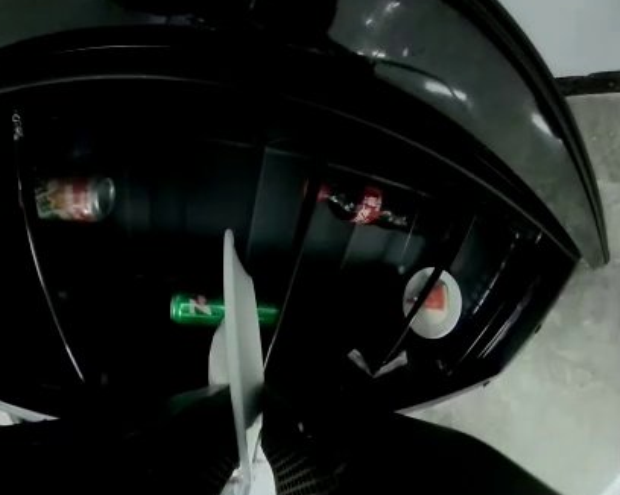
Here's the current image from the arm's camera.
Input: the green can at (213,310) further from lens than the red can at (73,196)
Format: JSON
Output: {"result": true}
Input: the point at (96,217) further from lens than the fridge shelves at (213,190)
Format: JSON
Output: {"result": false}
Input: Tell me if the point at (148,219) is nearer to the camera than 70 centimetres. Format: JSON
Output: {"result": true}
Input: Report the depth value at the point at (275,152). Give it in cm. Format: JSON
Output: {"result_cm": 33.9}
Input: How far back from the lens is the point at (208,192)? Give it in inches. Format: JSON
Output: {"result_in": 12.9}
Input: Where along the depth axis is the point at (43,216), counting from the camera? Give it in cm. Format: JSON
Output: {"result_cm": 15.5}
